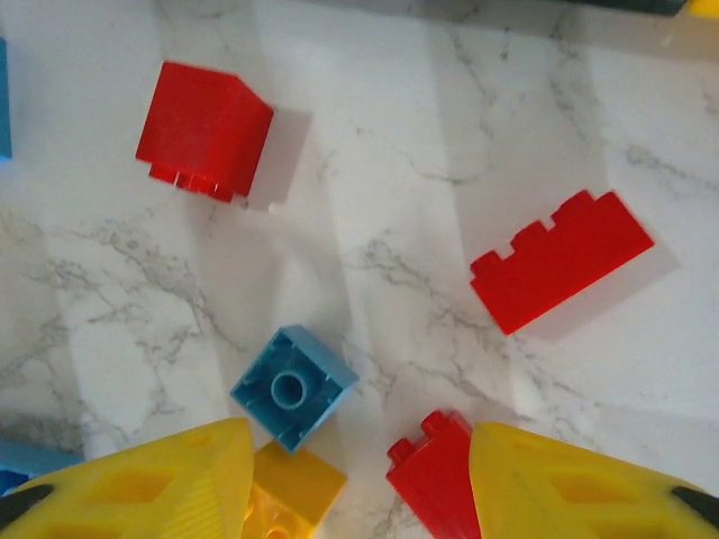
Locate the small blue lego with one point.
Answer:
[294,387]

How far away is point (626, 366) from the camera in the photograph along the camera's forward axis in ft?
0.483

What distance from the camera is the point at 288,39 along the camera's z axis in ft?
0.605

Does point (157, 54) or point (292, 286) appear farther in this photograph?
point (157, 54)

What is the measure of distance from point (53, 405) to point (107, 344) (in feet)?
0.135

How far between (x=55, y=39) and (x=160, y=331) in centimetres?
15.5

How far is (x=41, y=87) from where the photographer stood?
0.215 metres

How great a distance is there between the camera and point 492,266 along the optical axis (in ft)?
0.426

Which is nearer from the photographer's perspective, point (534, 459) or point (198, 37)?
point (534, 459)

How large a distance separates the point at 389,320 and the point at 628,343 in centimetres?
8.2

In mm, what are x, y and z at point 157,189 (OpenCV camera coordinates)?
(-89, -37, 196)

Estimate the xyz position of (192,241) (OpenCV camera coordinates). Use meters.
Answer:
(-0.072, -0.013, 0.190)

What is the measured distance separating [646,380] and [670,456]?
0.025 m

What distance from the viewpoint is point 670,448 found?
14.3cm

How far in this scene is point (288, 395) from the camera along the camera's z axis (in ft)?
0.510

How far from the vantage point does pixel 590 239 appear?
12.4cm

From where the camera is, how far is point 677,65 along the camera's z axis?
0.149 metres

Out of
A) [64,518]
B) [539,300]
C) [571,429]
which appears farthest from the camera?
[571,429]

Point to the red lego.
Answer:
(433, 474)
